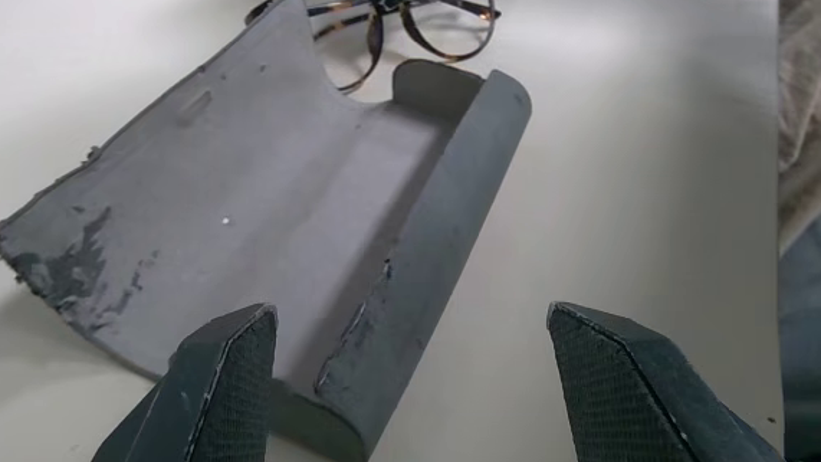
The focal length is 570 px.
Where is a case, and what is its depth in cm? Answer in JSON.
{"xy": [289, 200], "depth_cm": 21.2}
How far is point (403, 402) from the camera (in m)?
0.156
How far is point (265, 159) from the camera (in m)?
0.219
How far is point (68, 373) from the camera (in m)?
0.164
